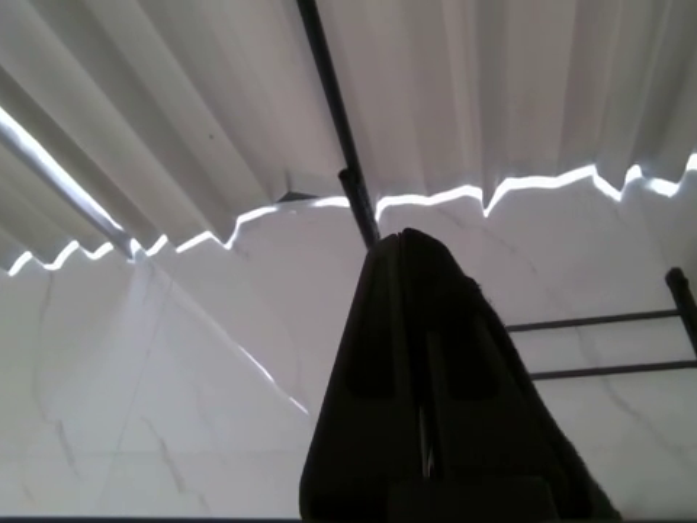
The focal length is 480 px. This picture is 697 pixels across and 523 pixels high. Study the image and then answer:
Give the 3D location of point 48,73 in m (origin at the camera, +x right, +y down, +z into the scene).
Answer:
(-0.768, -0.483, 1.222)

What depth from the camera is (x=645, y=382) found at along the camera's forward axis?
1122 millimetres

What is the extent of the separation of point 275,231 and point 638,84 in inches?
46.70

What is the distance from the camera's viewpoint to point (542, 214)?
1471mm

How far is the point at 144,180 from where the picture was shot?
1543mm

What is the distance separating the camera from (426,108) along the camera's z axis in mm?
1355

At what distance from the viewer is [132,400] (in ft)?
4.731

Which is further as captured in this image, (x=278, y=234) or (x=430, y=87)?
(x=278, y=234)

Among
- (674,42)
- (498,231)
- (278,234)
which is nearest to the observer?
(674,42)

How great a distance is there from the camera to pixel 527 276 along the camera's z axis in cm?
136.6

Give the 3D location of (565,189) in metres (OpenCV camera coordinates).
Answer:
(0.706, -0.234, 1.500)

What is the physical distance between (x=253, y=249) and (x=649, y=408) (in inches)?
49.52

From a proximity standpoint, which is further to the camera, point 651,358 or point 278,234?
point 278,234

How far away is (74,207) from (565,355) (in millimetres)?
1606

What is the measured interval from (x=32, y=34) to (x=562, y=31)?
50.72 inches

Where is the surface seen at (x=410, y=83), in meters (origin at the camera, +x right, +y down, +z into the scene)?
(0.172, -0.490, 1.289)

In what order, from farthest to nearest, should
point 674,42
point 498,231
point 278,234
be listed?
point 278,234 > point 498,231 > point 674,42

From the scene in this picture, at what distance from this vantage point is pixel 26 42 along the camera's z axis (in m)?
1.160

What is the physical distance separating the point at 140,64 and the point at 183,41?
0.493 ft

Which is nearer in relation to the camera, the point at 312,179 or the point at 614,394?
the point at 614,394

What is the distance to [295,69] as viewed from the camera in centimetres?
123.9

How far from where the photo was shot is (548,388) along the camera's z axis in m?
1.171

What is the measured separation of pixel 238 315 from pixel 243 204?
437 mm
